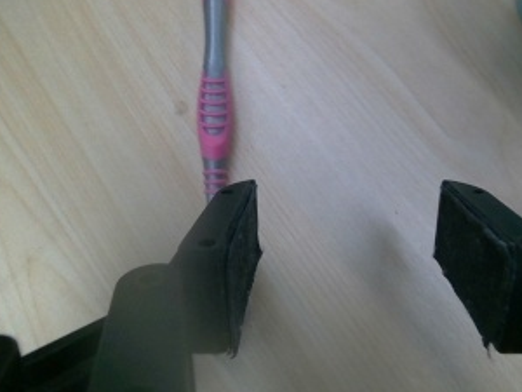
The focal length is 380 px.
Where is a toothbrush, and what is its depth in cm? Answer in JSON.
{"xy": [213, 100], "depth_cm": 14.8}
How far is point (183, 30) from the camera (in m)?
0.170
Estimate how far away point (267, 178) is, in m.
0.153
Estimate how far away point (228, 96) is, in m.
0.152
